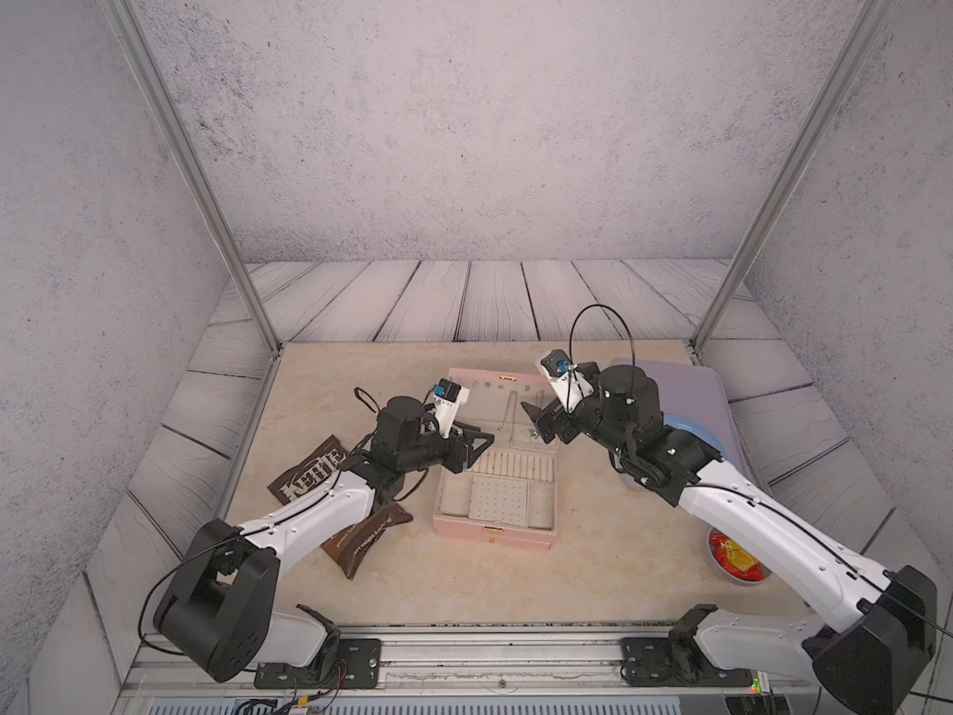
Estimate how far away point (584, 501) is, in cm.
93.5
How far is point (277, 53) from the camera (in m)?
0.77
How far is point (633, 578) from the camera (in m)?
0.84
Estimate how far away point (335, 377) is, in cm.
117.0
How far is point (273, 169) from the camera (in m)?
0.92
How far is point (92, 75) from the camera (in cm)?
66.7
